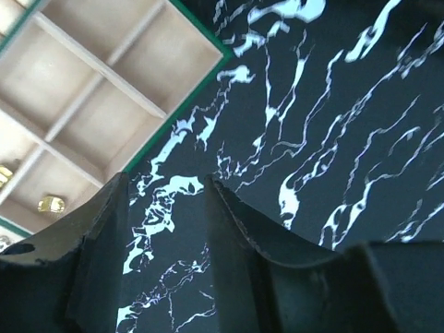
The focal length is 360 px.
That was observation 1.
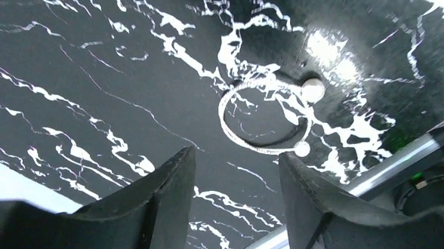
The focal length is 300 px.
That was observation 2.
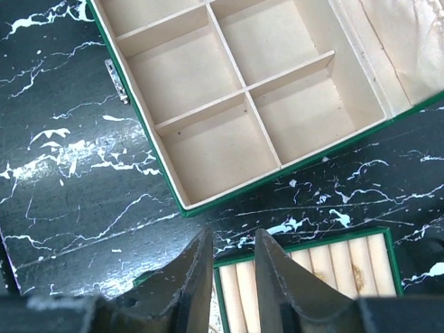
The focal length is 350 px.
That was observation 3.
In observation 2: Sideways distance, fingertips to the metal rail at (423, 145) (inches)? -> 5 inches right
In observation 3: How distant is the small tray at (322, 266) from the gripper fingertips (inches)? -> 7 inches
